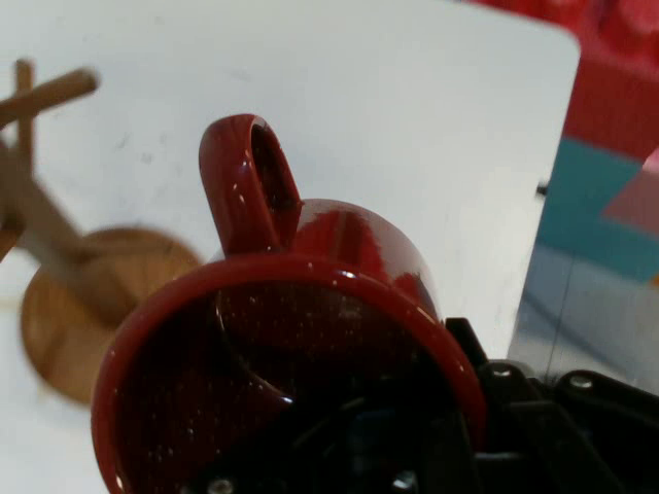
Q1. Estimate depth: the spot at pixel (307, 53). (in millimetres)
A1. 618mm

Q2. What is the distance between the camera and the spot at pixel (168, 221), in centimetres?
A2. 52.8cm

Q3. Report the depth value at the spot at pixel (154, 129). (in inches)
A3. 22.4in

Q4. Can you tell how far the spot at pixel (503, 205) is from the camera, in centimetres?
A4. 55.3cm

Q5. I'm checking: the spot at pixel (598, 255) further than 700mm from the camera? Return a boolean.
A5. true

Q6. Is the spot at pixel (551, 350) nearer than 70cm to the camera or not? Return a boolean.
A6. false

